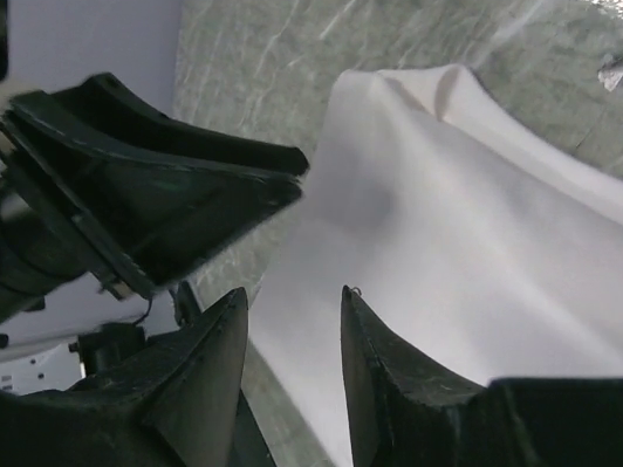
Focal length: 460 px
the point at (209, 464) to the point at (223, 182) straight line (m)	0.13
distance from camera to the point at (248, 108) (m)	0.42
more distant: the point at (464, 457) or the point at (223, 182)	point at (223, 182)
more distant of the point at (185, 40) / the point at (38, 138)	point at (185, 40)
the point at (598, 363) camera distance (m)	0.17
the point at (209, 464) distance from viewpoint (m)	0.10
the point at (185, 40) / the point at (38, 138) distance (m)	0.42
